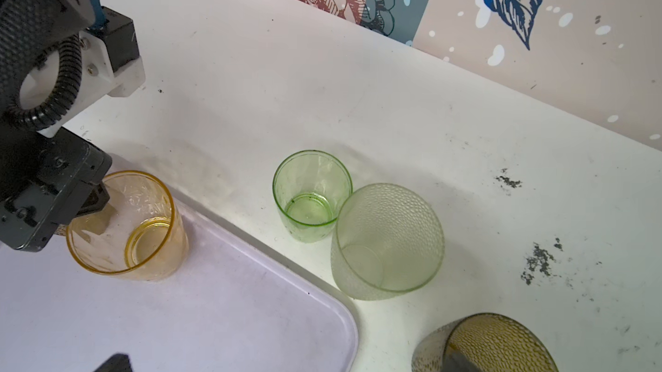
- Relative to where the hand is now, is the smooth green tumbler located at x=305, y=191 left or right?
- right
- How far does the TCP still need to travel forward to reach the level of the tray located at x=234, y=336? (in mm)
- ~151 millimetres
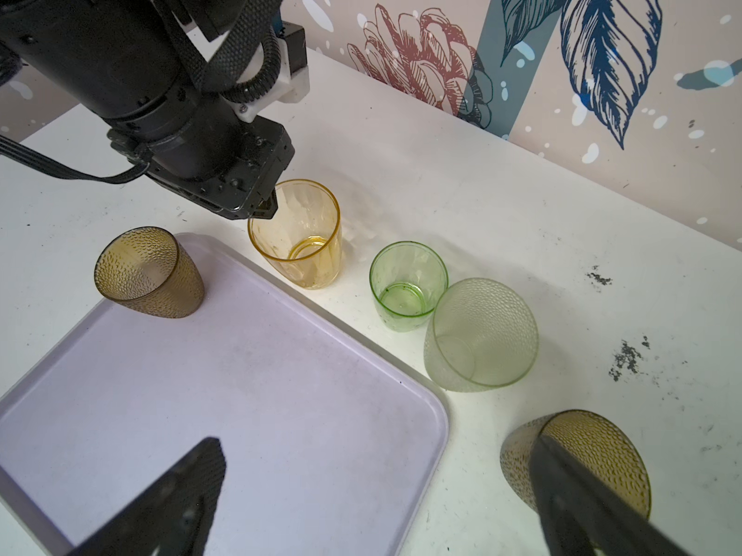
- Relative to where the hand is now, is the wide brown dimpled tumbler located at x=145, y=269 left or right?
- left
- How far does the TCP still need to travel forward to reach the level of the smooth green tumbler located at x=399, y=292? (in mm)
- ~259 millimetres
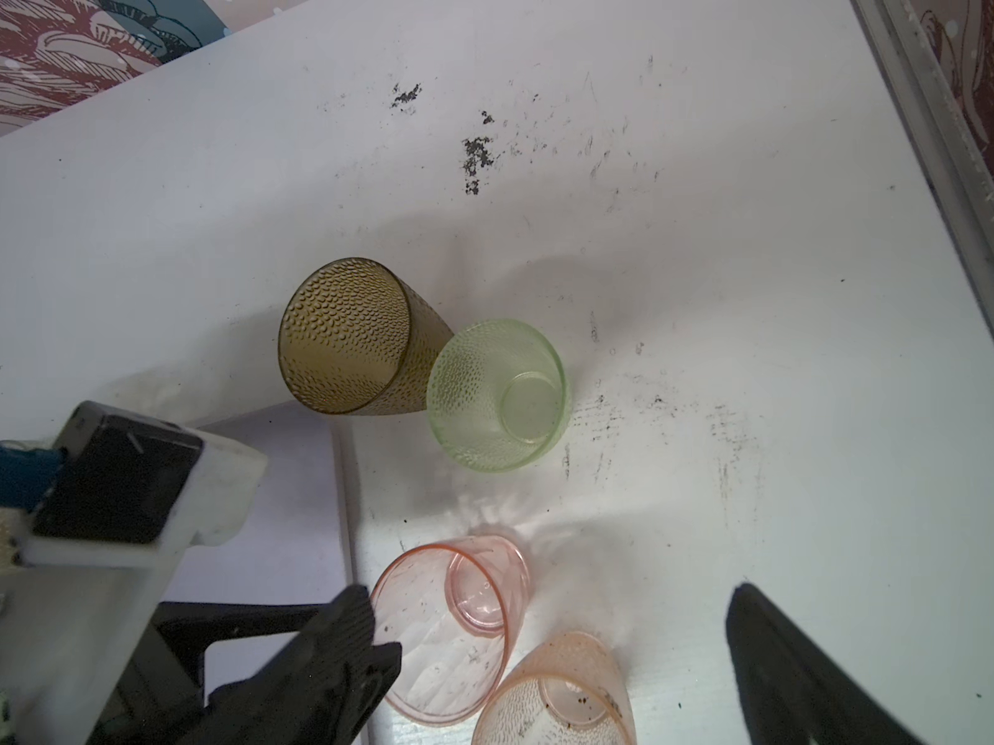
- Relative to where the hand is now, is the smooth green tumbler located at x=497, y=397 left or right?
- left
- How far does the TCP still need to travel forward to reach the level of the smooth green tumbler located at x=497, y=397? (in mm)
- ~184 millimetres
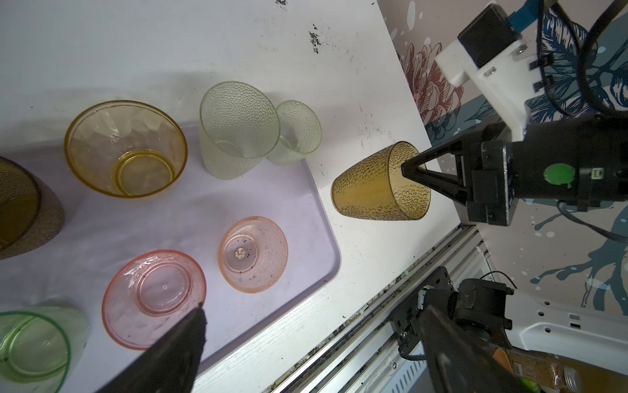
- Relative to where the hand is now, is the wide brown dimpled tumbler located at x=374, y=193 left or right?
- right
- How far does the TCP still need to travel forward to reach the level of the wide brown dimpled tumbler located at x=374, y=193? (in mm)
- ~136 millimetres
